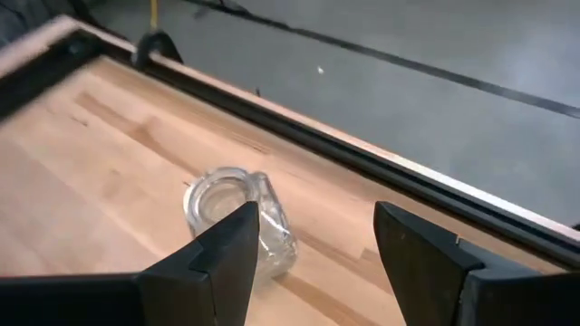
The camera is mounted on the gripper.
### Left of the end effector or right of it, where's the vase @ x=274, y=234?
Should be left.

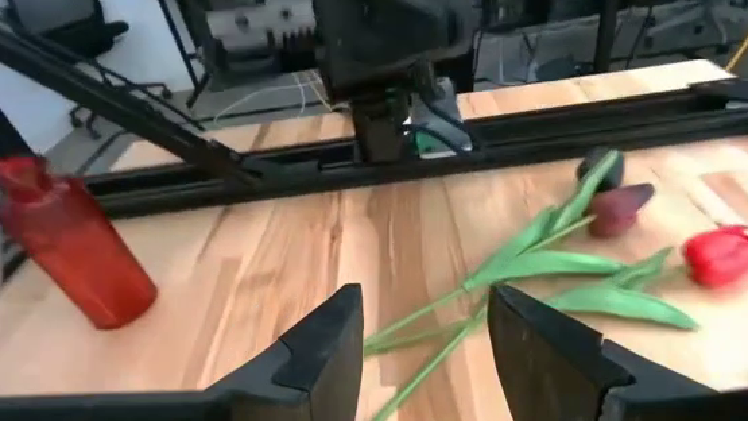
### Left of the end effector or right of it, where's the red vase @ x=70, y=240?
Should be left.

